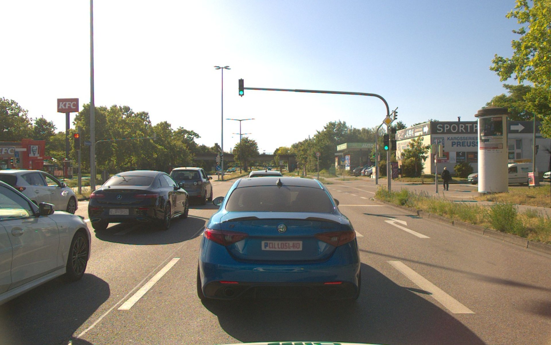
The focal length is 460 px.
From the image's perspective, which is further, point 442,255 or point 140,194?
point 140,194

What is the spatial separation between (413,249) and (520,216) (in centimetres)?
537

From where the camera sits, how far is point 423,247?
970 centimetres

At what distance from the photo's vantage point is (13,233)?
4.72 metres

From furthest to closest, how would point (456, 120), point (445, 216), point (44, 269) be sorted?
point (456, 120), point (445, 216), point (44, 269)

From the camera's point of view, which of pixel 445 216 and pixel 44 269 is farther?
pixel 445 216

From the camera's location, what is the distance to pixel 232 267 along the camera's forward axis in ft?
15.1

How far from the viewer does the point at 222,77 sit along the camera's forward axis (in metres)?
61.4

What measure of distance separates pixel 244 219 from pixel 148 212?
257 inches

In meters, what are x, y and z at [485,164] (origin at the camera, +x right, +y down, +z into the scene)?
(10.06, -0.24, 22.68)

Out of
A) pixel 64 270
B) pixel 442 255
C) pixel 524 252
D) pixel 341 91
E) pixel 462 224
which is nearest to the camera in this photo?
pixel 64 270

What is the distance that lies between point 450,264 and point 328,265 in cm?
415

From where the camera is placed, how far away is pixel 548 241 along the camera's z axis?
9518mm

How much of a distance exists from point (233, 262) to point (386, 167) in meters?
59.8

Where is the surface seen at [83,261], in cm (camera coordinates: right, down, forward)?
(-272, 120, 641)

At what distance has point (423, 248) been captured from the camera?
9.38 m

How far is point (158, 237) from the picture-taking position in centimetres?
1034

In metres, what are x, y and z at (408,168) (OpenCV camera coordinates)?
(15.21, -0.10, 54.77)

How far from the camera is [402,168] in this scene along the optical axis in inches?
2199

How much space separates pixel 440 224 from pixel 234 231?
1069cm

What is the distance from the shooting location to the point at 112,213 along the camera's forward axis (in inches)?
418

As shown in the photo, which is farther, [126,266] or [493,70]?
[493,70]

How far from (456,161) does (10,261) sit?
56.4 metres
